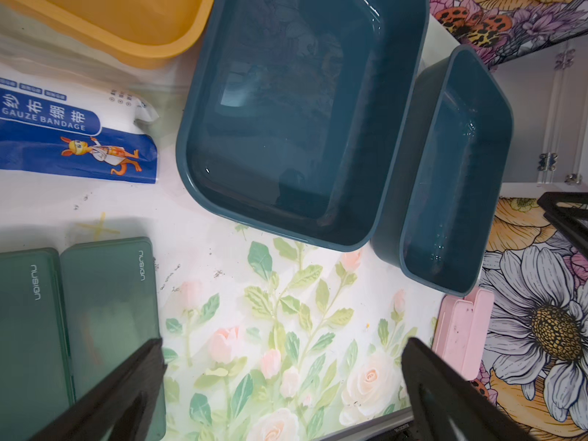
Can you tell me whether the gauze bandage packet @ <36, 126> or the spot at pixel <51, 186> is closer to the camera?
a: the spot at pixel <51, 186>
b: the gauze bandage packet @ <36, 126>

b: the gauze bandage packet @ <36, 126>

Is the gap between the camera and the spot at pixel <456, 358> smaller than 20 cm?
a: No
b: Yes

a: No

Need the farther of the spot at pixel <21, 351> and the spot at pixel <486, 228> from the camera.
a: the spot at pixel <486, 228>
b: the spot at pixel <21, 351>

a: the spot at pixel <486, 228>

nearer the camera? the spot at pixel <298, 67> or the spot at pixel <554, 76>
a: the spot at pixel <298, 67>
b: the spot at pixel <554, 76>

a: the spot at pixel <298, 67>

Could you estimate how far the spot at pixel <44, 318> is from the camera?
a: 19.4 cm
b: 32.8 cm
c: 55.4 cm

a: 19.4 cm

